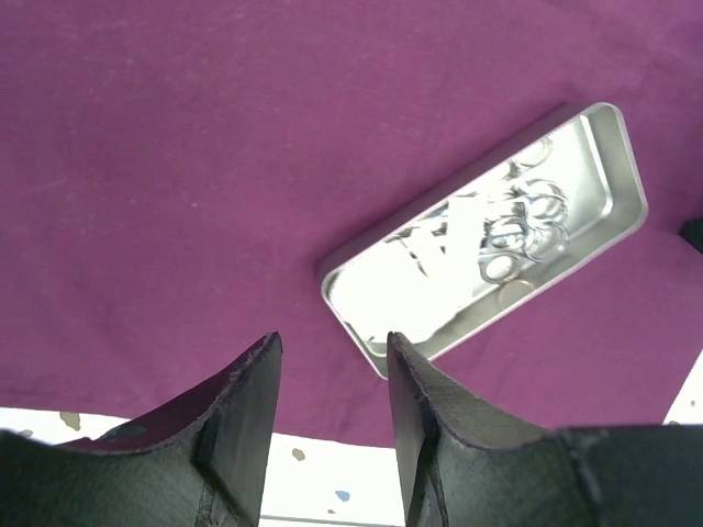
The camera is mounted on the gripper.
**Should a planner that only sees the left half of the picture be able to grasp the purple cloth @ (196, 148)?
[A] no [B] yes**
[B]

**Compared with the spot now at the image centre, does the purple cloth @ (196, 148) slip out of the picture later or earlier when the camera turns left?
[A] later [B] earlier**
[A]

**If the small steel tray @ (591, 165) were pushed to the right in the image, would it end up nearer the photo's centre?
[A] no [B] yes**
[A]

